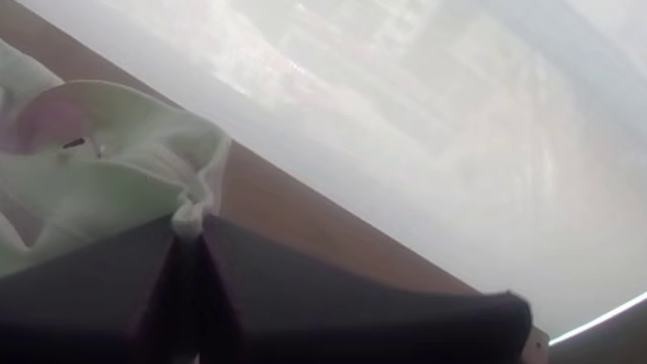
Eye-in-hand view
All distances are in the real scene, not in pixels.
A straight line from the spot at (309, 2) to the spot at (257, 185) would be 27cm long.
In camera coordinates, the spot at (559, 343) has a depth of 81cm.
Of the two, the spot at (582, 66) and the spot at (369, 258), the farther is the spot at (582, 66).
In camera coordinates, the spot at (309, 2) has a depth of 56cm.
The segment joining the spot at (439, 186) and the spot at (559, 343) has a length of 44cm.
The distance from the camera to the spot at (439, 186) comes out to 70cm.
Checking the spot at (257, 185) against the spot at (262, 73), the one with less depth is the spot at (257, 185).
